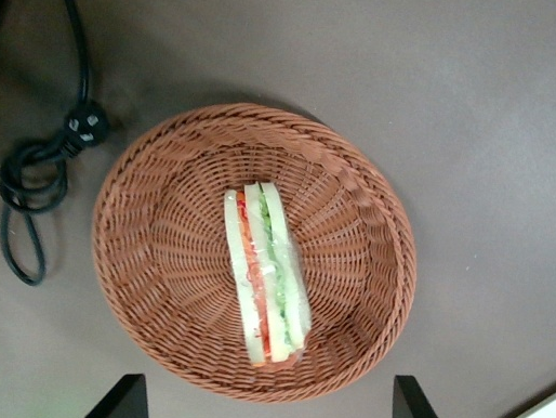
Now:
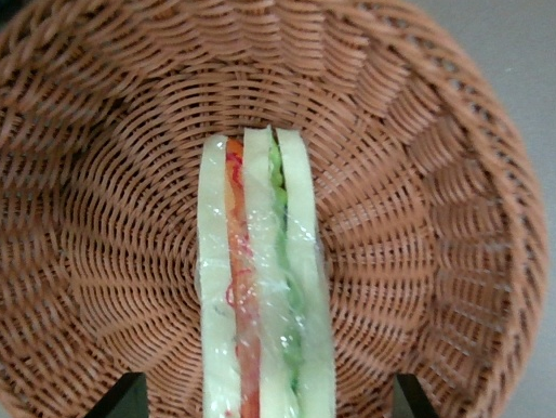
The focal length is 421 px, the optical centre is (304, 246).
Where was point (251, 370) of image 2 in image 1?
[262, 310]
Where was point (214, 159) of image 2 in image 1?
[231, 205]
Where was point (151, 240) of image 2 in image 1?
[204, 248]
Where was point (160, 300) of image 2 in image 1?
[214, 280]
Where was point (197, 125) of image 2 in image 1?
[219, 183]
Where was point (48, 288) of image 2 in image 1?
[150, 282]
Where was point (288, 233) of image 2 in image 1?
[273, 241]
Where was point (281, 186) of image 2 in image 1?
[267, 215]
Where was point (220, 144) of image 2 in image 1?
[232, 196]
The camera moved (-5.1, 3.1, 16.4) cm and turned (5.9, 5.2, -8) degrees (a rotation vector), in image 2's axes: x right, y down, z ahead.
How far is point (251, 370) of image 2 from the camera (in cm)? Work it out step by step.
In image 1: (262, 310)
Lens distortion: small
Without the rotation = (262, 310) rotated by (-5.9, -5.2, 8) degrees = (210, 347)
Parallax in x = 210 - 251 = -41 px
Pixels from centre = 210 - 304 = -94 px
Depth = (focal length * move right - pixels from centre * move ahead) / parallax = (421 * (-5.1) - (-94) * 16.4) / (-41) = (-2147.1 - (-1541.6)) / (-41) = -605.5 / (-41) = 14.8 cm
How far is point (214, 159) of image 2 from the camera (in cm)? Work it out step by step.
In image 1: (231, 205)
Lens distortion: small
Without the rotation = (231, 205) rotated by (-5.9, -5.2, 8) degrees = (195, 235)
Parallax in y = 235 - 159 = 76 px
Pixels from centre = 235 - 246 = -11 px
Depth = (focal length * move down - pixels from centre * move ahead) / parallax = (421 * 3.1 - (-11) * 16.4) / 76 = (1305.1 - (-180.4)) / 76 = 1485.5 / 76 = 19.5 cm
